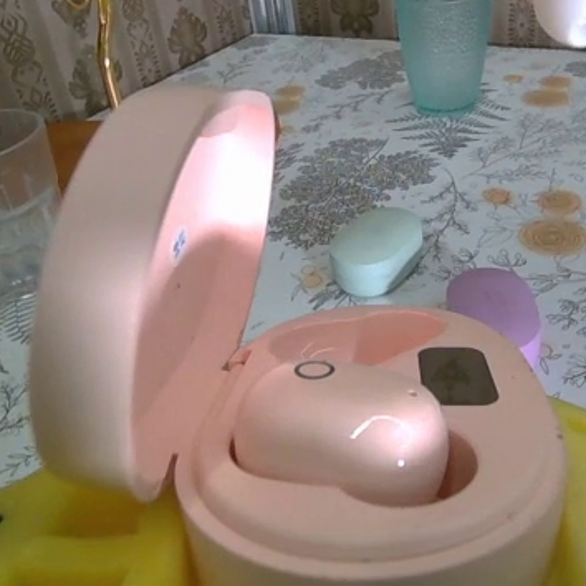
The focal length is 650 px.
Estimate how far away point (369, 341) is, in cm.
8.8
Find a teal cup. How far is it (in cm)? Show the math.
Position in the image: (442, 43)
Edge pixels: (401, 46), (487, 46)
Size in the image = 487 - 401 = 86 px
Real size: about 7.0 cm
Distance = focal length * real size / size in the image = 650 * 7.0 / 86 = 52.9 cm
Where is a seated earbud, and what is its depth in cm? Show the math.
Position in the image: (345, 432)
Edge pixels: (242, 403), (447, 451)
Size in the image = sqrt((447 - 242)^2 + (451 - 403)^2) = 211 px
Real size: about 2.0 cm
Distance = focal length * real size / size in the image = 650 * 2.0 / 211 = 6.2 cm
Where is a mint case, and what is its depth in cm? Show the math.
Position in the image: (378, 250)
Edge pixels: (339, 286), (411, 213)
Size in the image = sqrt((411 - 339)^2 + (286 - 213)^2) = 103 px
Real size: about 5.8 cm
Distance = focal length * real size / size in the image = 650 * 5.8 / 103 = 36.6 cm
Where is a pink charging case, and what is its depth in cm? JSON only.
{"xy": [374, 545], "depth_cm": 4.9}
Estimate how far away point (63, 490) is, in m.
0.064
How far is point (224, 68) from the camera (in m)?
0.707
